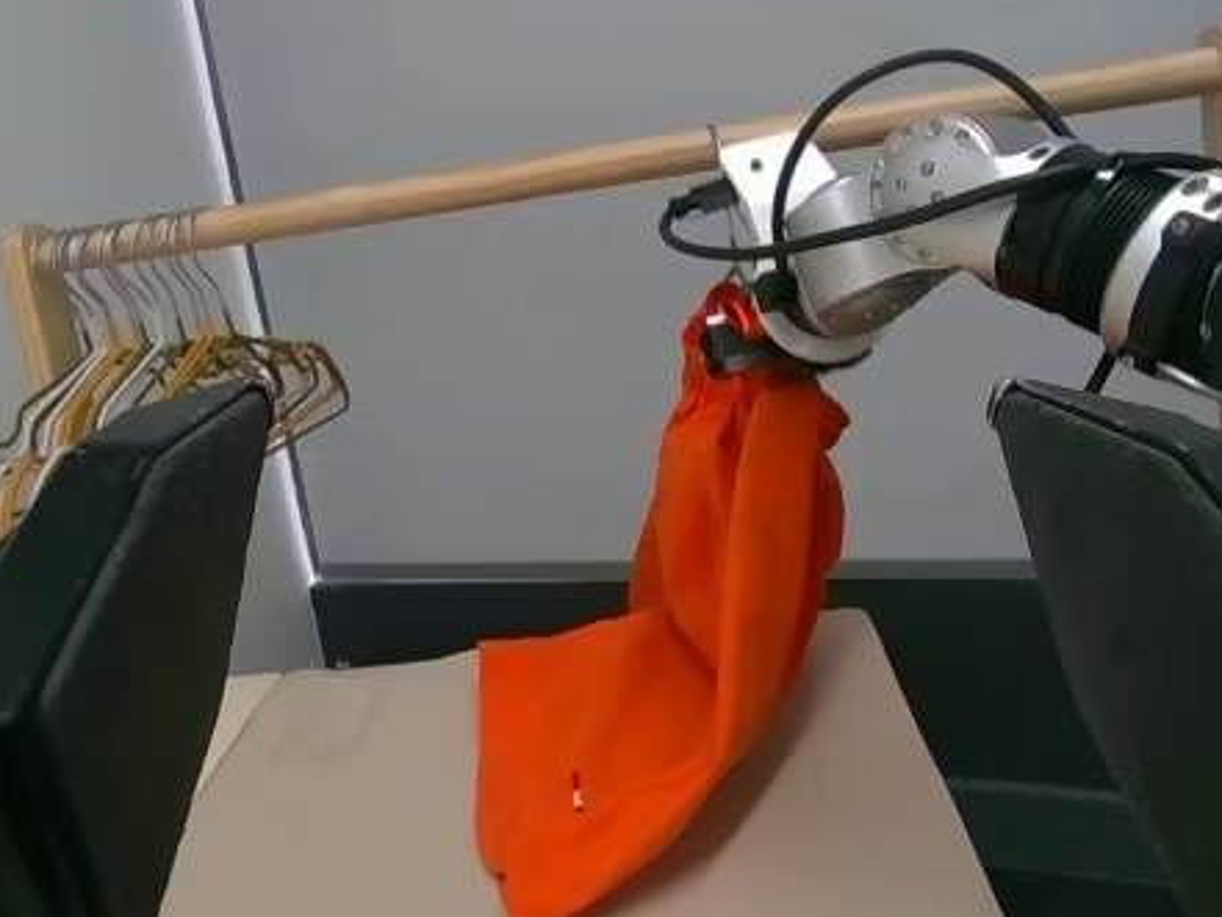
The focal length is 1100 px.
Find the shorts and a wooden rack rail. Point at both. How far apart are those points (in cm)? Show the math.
Shorts: pixel (683, 666), depth ≈ 64.8 cm
Wooden rack rail: pixel (475, 195), depth ≈ 70.2 cm
Offset across the image ≈ 31.4 cm
Depth offset = 70.2 − 64.8 = 5.4 cm
Straight-line distance = √(offset across the image² + depth offset²) = √(31.4² + 5.4²) = 31.9 cm
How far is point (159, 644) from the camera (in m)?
0.074
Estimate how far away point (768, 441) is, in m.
0.527
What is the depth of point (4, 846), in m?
0.064
